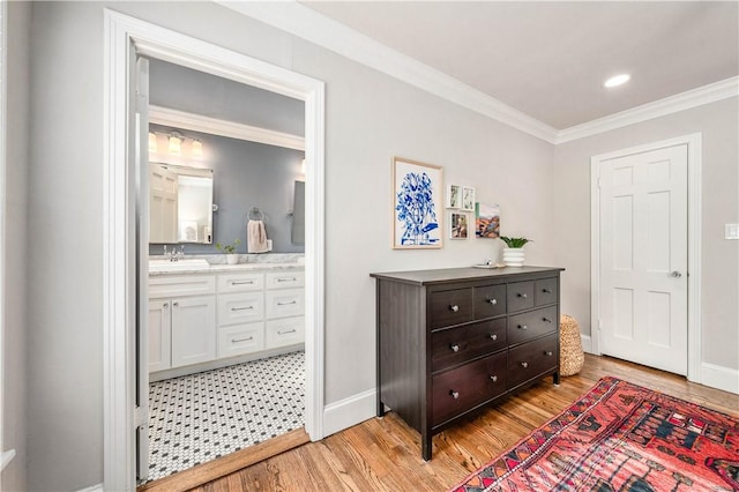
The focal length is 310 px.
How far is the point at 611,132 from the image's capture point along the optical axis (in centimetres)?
310

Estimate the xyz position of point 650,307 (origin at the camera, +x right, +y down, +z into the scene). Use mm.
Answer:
(2621, 576, 2854)

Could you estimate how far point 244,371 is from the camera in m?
2.82

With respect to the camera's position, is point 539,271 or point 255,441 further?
point 539,271

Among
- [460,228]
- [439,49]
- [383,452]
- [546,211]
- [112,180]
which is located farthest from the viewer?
[546,211]

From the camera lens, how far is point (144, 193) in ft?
4.75

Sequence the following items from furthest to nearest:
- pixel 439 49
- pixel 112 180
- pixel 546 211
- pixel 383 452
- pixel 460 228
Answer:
pixel 546 211
pixel 460 228
pixel 439 49
pixel 383 452
pixel 112 180

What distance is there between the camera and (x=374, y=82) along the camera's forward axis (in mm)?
2074

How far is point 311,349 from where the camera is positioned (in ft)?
5.97

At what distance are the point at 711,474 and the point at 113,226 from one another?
3.04 meters

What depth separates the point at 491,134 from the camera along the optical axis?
281cm

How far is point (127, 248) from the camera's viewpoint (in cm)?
132

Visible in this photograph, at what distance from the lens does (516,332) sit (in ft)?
7.04

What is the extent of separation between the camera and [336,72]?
6.25 ft

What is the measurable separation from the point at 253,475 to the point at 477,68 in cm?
291

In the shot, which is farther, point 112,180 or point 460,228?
point 460,228

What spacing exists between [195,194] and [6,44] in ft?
7.57

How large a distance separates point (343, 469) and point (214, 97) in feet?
9.86

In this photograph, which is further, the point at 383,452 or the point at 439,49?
the point at 439,49

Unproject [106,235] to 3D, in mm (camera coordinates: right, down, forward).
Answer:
(-1099, -46, 1280)

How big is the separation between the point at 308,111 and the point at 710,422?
3.21 meters

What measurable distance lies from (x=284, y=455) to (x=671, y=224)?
3.57 m

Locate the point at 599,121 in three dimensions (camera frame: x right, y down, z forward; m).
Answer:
(2.36, -1.27, 3.13)
